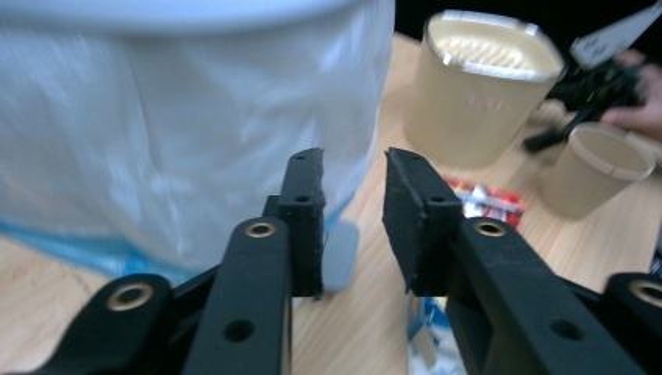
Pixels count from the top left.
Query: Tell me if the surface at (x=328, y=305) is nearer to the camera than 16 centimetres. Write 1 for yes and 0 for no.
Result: 0
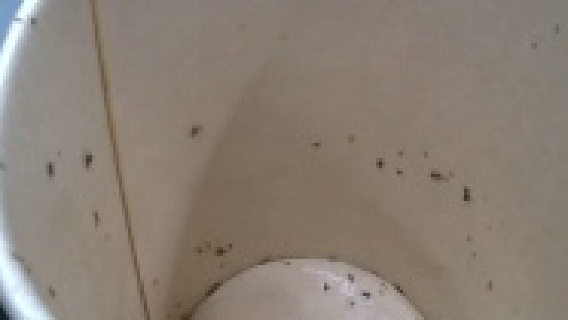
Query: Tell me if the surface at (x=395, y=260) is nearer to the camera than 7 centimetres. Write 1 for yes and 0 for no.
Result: 0
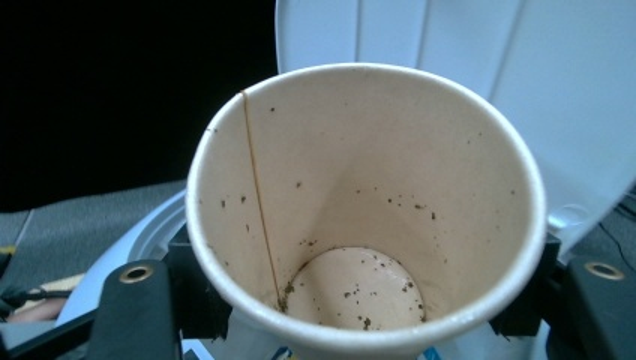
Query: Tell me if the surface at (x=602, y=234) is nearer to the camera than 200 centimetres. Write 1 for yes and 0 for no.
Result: 1
